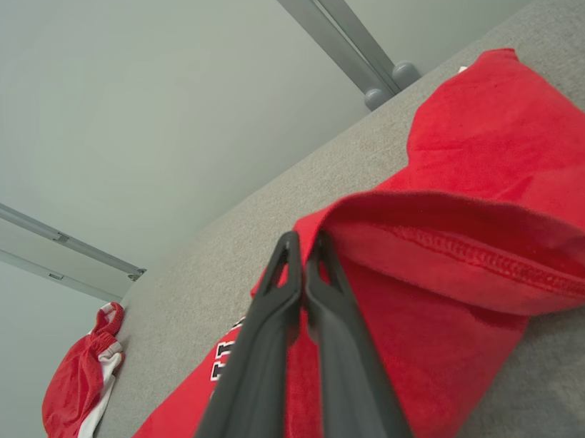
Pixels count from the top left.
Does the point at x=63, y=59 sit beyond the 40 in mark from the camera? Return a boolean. false
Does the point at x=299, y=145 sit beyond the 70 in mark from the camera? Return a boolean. false
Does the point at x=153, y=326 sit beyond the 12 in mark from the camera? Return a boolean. true
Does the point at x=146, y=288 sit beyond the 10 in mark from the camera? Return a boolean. true
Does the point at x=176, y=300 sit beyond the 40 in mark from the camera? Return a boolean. false
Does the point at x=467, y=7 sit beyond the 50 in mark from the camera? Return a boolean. false
